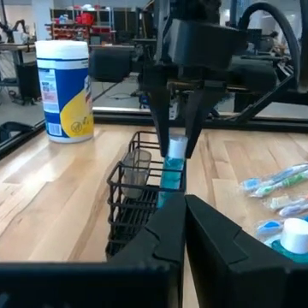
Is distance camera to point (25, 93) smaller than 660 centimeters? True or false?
true
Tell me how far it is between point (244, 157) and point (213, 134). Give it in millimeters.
around 143 millimeters
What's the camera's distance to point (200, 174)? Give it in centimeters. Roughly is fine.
around 51 centimeters
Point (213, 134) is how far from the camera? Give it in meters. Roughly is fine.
around 0.71 meters
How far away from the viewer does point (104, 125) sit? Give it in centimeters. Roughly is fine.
around 76 centimeters
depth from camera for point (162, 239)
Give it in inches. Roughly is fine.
around 3 inches
